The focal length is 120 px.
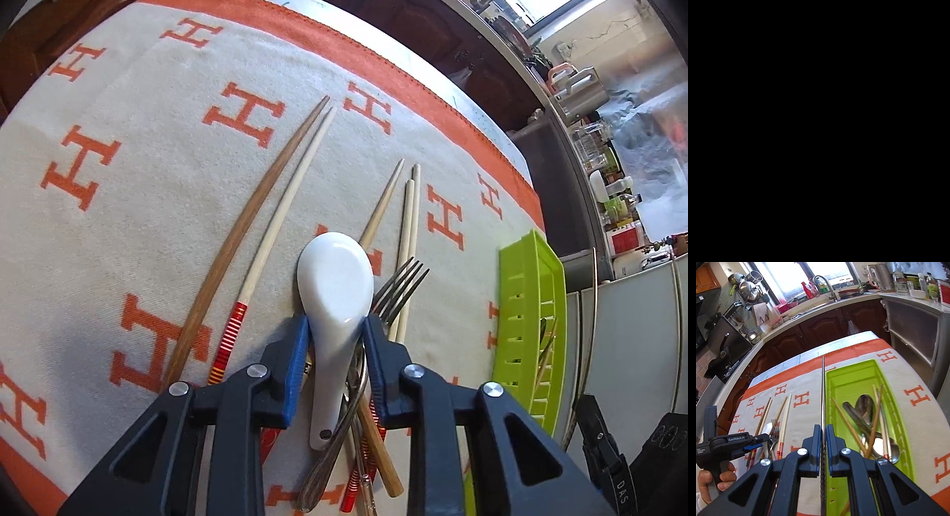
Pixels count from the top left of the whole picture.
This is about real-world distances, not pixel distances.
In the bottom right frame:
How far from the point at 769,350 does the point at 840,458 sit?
3.698 feet

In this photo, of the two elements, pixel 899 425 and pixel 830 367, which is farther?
pixel 830 367

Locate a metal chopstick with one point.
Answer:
(823,387)

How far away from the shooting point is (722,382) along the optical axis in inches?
21.99

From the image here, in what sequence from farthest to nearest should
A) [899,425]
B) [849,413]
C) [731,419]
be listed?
[731,419]
[849,413]
[899,425]

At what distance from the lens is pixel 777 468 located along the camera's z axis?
62 mm

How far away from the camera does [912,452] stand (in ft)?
0.421

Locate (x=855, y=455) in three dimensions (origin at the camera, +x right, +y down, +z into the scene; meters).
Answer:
(0.023, 0.045, 0.071)

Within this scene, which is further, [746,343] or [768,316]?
[768,316]

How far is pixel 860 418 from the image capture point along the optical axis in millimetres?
178

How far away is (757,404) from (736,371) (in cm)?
38.2

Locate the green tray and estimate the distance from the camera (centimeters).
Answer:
[854, 371], 26.3 centimeters

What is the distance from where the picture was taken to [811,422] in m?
0.252

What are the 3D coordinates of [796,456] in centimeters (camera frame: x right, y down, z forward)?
(-1.8, 4.5, 6.9)

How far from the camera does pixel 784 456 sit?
0.215 m

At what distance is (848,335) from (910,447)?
995 millimetres

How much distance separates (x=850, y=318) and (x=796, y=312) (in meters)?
0.751

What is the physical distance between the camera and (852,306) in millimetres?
763

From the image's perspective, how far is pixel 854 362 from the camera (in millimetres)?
331
